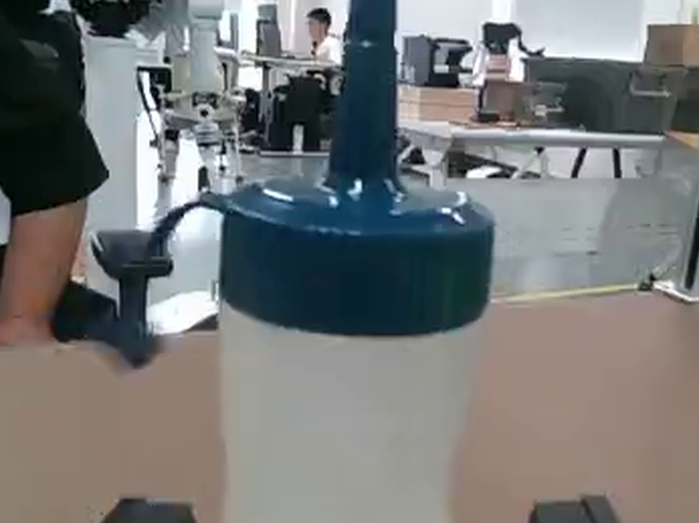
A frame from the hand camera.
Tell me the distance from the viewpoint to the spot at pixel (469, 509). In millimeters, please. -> 331 millimeters.
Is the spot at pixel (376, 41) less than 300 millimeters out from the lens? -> Yes.
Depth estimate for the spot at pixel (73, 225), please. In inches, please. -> 37.0 inches.
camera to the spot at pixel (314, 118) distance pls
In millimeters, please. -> 5914 millimeters.
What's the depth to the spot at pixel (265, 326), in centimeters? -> 14.2 centimeters.
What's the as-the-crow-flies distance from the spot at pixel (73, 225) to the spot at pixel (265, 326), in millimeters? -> 855 millimeters.
